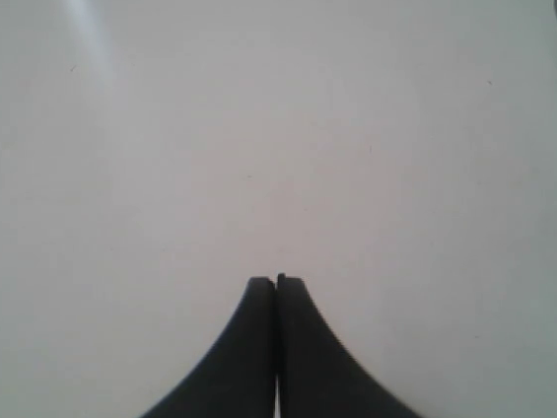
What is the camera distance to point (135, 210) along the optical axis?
0.303 meters

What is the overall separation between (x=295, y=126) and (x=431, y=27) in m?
0.185

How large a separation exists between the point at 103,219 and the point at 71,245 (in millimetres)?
24

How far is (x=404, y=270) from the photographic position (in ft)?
0.852

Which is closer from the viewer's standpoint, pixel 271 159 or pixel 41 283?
pixel 41 283

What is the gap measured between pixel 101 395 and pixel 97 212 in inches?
4.68

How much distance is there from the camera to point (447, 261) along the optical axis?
10.32 inches

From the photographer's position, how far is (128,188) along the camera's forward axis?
1.041 feet

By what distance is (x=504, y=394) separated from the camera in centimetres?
21.4

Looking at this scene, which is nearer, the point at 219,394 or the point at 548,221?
the point at 219,394

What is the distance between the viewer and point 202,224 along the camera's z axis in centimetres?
29.1

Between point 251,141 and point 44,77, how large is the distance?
21.5 cm

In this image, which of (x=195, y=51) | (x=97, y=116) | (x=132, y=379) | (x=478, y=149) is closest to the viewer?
(x=132, y=379)

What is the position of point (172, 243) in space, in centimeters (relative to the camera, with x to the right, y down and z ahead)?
(-6.2, 2.0, 28.2)

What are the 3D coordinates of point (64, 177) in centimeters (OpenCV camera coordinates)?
(-14.5, -2.1, 32.8)

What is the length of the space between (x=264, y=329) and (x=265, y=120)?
0.927ft

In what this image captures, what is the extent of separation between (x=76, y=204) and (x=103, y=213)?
0.071 feet

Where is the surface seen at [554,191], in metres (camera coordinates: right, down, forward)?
(0.162, -0.010, 0.292)

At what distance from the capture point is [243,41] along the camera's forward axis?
44.5 cm

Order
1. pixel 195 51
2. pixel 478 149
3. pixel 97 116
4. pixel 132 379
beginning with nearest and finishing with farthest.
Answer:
pixel 132 379 < pixel 478 149 < pixel 97 116 < pixel 195 51

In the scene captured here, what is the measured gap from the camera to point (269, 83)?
0.394 metres

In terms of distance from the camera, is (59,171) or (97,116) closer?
(59,171)

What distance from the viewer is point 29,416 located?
22.0 cm
